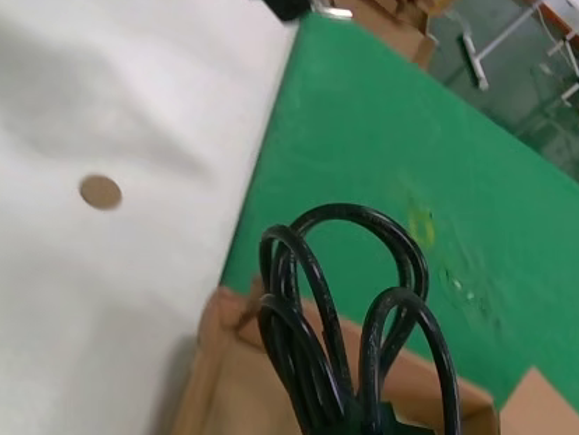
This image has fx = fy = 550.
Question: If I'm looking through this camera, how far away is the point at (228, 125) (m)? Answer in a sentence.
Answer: The scene depth at the point at (228, 125) is 0.459 metres.

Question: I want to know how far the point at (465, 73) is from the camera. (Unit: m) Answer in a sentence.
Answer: The point at (465, 73) lies at roughly 3.253 metres from the camera.

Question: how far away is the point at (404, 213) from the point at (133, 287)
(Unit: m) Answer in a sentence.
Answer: The point at (404, 213) lies at a distance from the point at (133, 287) of about 0.279 metres.

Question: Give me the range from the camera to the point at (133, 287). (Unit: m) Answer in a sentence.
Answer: The scene depth at the point at (133, 287) is 0.331 metres.

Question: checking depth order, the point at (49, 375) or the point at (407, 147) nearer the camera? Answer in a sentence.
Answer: Of the point at (49, 375) and the point at (407, 147), the camera is closer to the point at (49, 375).

